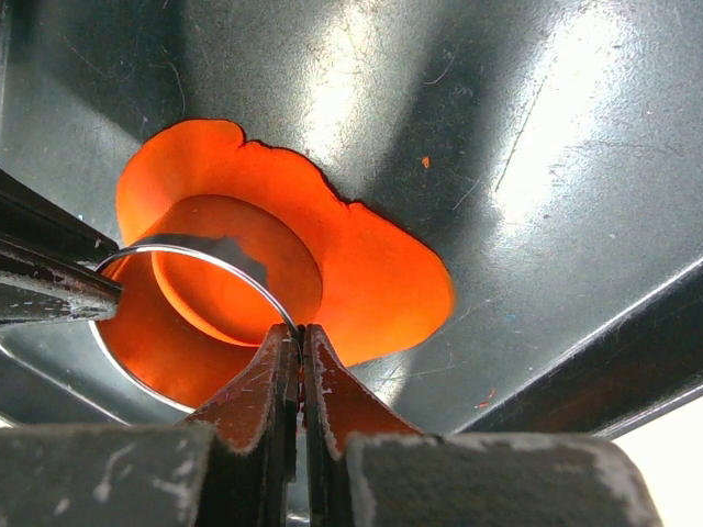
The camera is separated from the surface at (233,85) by 0.14 meters.
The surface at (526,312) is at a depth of 0.16 meters.
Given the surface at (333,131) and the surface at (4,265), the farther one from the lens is the surface at (333,131).
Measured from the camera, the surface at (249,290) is 0.17 meters away.
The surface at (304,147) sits 0.14 meters from the camera.
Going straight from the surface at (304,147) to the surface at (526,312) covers 0.09 meters.
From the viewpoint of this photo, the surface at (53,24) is 0.14 meters away.
